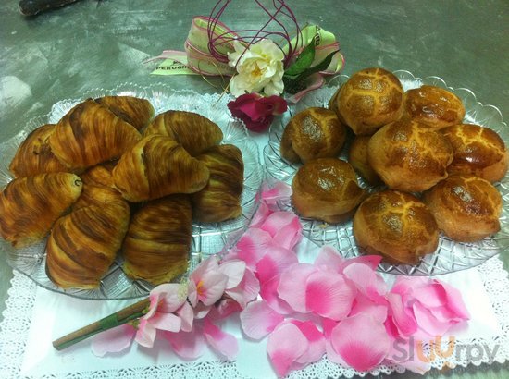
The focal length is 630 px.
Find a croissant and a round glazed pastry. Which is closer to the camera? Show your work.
Croissant: at (158, 170), depth ≈ 57.2 cm
Round glazed pastry: at (409, 155), depth ≈ 63.0 cm
Depths: 57.2 < 63.0
Answer: croissant
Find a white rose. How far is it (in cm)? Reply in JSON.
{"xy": [256, 68], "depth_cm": 75.8}
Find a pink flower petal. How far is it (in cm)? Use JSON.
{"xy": [361, 341], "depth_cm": 59.5}
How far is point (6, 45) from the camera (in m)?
0.924
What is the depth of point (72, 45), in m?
0.930
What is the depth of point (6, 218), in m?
0.587
